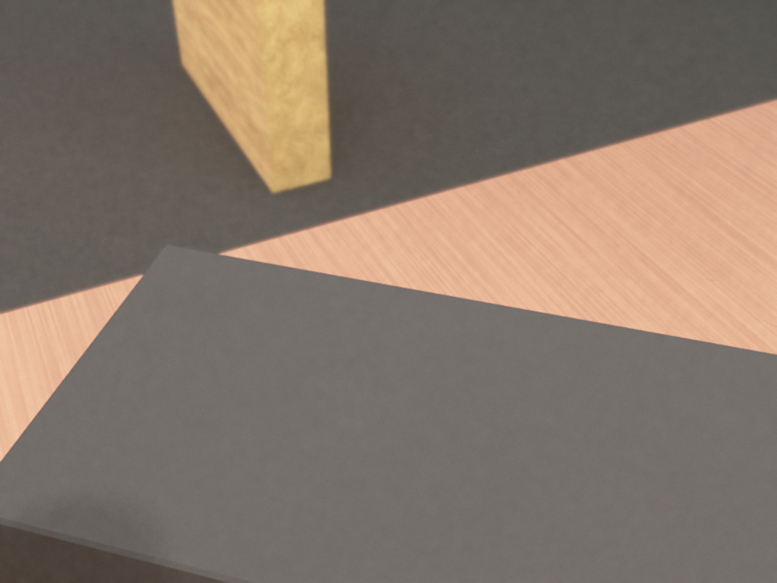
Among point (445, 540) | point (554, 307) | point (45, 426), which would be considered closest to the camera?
point (445, 540)

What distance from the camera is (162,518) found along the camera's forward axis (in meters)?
0.171

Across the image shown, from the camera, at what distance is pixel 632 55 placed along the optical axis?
2.059 m

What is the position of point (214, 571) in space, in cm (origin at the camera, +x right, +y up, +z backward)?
(-3.1, -4.9, -16.2)

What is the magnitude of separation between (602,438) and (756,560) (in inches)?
1.43

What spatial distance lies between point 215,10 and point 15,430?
1.507 m

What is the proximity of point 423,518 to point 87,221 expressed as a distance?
58.60 inches

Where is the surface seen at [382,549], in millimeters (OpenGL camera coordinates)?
(-1, -46, -166)

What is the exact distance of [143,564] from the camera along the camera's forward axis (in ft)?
0.543

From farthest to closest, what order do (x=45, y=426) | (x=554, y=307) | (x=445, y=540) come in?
(x=554, y=307) > (x=45, y=426) > (x=445, y=540)

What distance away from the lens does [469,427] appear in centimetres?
18.8

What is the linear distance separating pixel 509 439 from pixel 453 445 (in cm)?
1.2

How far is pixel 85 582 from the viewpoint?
17.6cm

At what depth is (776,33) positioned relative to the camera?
2153mm

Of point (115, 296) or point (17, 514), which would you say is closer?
point (17, 514)

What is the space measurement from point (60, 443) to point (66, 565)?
0.079ft

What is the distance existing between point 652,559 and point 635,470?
0.020 metres

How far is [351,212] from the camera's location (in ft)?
5.195

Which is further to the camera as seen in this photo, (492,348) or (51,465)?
(492,348)

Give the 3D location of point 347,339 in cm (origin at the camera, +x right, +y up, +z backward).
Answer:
(-0.9, -1.1, -20.8)

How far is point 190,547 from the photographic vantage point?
0.166 m

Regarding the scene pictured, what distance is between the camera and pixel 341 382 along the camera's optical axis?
7.79 inches
